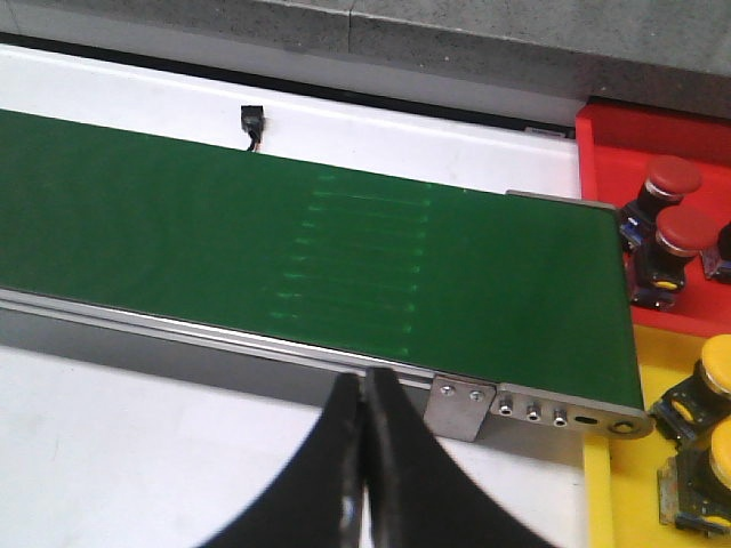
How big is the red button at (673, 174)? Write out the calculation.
Actual size ≈ 3.6 cm
Edges: (648, 174), (700, 174)
Apparent size = 700 - 648 = 52 px
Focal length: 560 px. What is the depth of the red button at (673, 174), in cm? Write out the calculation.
Depth = focal length · actual size / apparent size = 560 · 3.6 / 52 = 38.8 cm
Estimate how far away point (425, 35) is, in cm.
49.0
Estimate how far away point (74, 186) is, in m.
0.38
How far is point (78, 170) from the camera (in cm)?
38.6
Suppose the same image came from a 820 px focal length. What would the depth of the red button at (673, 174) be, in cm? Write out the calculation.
Depth = focal length · actual size / apparent size = 820 · 3.6 / 52 = 56.8 cm
